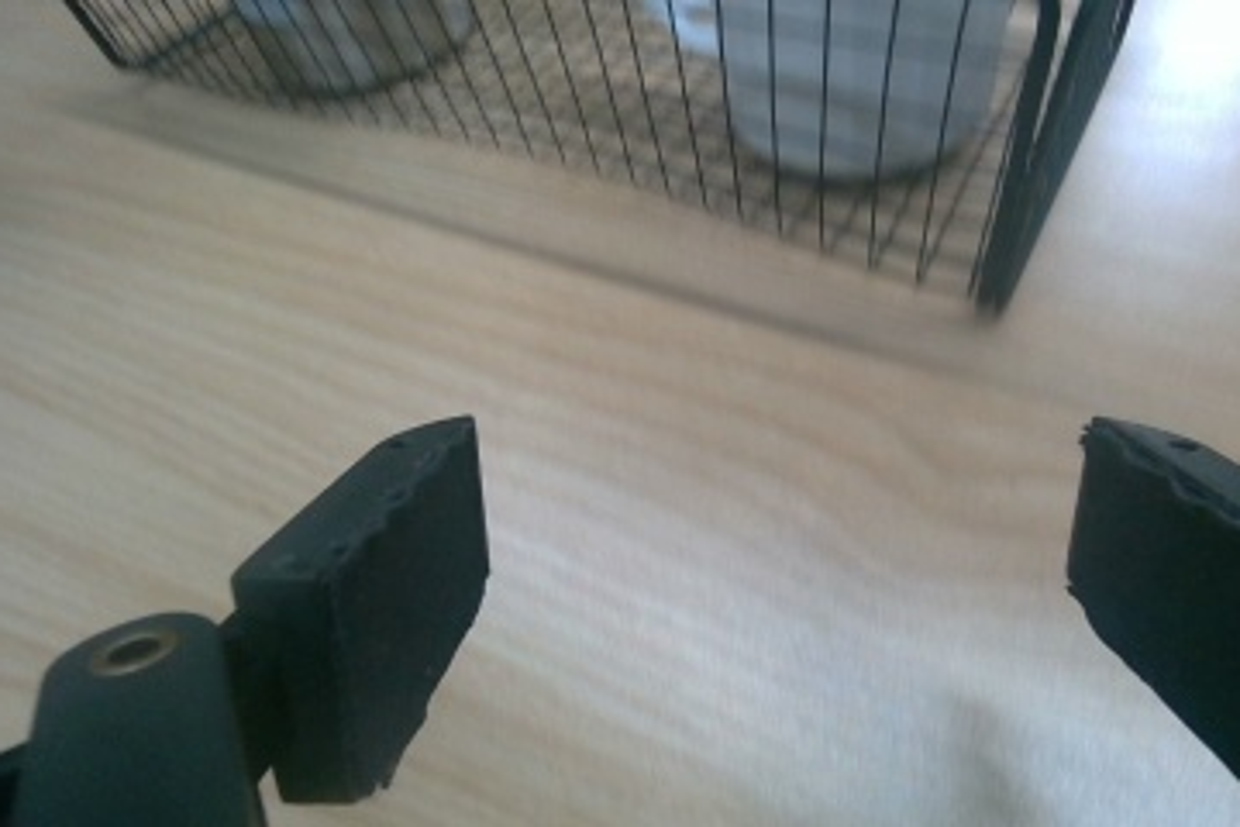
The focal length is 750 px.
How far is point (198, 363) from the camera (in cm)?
20.6
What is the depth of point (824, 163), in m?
0.212
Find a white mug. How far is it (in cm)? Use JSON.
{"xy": [873, 80], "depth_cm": 18.6}
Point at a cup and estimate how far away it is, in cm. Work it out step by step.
Location: (339, 46)
Edge pixels: (260, 46), (456, 46)
Span in pixels = 456 - 260 = 196 px
True span ≈ 7.2 cm
Depth = focal length × true span / span in pixels = 750 × 7.2 / 196 = 27.6 cm
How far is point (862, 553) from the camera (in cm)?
15.1
